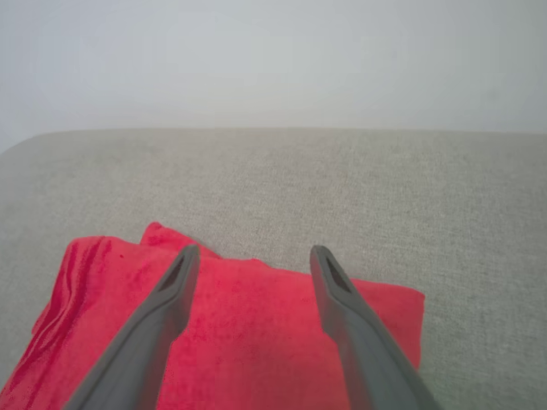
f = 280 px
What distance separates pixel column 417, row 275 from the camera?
about 19.1 cm
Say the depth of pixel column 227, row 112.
about 58.2 cm
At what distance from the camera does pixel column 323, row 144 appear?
about 33.1 cm
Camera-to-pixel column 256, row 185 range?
about 28.7 cm
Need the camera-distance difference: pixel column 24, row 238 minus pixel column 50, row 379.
about 15.2 cm
